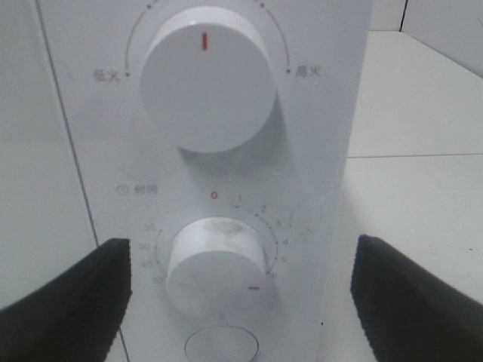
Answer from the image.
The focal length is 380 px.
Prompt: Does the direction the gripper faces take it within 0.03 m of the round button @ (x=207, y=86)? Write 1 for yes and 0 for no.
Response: 0

